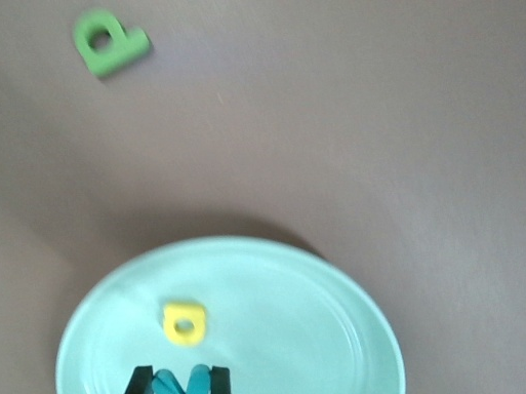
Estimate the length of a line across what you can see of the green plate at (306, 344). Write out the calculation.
Physical size ≈ 17.9 cm
Opposite edges: (68, 323), (401, 360)
Size in pixels = √((401 - 68)² + (360 - 323)²) = 335 px
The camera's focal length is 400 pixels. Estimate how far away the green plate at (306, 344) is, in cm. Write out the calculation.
Depth = focal length · physical size / size in pixels = 400 · 17.9 / 335 = 21.4 cm
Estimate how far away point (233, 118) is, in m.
0.201
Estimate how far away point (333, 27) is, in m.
0.185
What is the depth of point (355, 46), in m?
0.187
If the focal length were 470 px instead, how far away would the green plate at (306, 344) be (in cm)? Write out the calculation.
Depth = focal length · physical size / size in pixels = 470 · 17.9 / 335 = 25.1 cm
